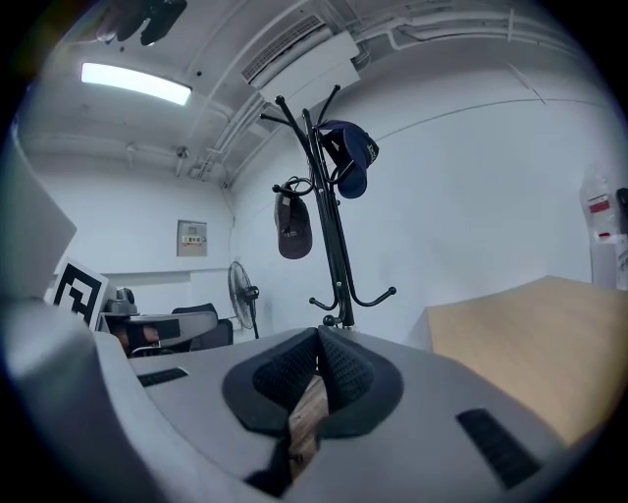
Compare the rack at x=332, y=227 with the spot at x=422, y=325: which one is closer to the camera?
the rack at x=332, y=227

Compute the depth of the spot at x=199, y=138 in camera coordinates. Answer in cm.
151.0cm

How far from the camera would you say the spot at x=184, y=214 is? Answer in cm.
188.2cm

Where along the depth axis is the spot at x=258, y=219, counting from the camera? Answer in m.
2.065m

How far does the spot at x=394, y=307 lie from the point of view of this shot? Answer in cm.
102.7cm

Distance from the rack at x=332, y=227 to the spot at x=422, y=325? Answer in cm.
109.8cm

